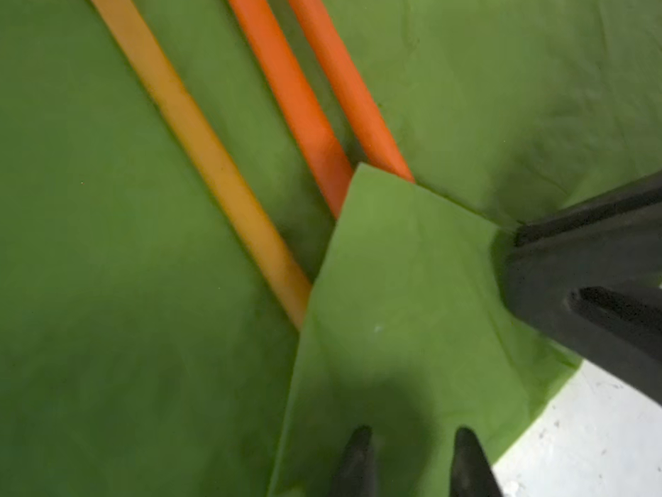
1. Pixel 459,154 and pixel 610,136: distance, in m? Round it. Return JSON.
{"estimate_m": 0.05}
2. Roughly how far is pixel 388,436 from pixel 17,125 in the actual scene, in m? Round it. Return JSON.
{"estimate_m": 0.09}
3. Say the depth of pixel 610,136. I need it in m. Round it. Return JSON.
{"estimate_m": 0.12}
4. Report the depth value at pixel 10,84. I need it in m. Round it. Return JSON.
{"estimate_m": 0.10}
